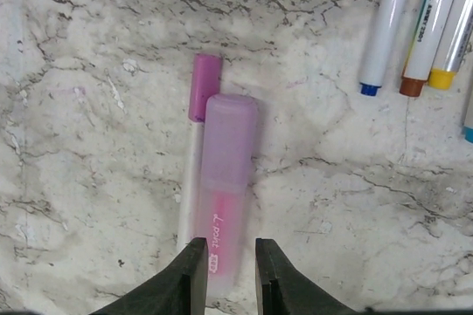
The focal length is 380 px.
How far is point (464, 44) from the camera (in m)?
0.150
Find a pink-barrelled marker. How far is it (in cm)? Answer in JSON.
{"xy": [207, 64], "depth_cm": 17.2}
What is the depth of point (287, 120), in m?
0.184
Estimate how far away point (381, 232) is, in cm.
20.0
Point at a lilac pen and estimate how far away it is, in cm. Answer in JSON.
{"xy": [230, 125], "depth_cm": 17.2}
